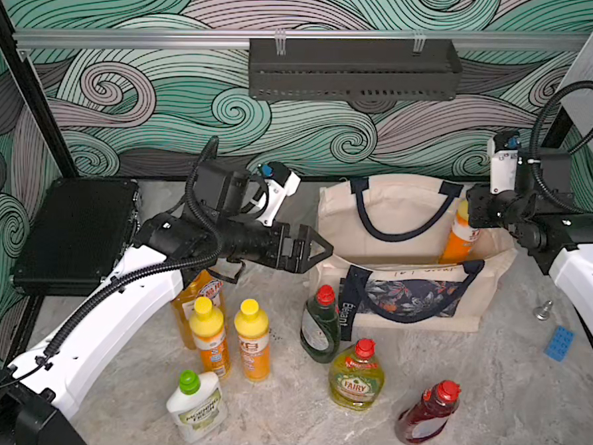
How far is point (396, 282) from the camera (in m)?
0.867
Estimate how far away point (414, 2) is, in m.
0.931
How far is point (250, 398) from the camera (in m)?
0.877
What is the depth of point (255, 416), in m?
0.855
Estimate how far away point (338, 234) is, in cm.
98.3
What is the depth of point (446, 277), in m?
0.860
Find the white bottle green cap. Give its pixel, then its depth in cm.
(198, 408), 74.7 cm
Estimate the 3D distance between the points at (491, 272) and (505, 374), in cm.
22.0
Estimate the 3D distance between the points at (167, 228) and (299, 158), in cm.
72.7
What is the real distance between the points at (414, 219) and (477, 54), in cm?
38.4
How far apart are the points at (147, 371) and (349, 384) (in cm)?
38.2
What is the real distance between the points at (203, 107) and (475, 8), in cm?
60.8
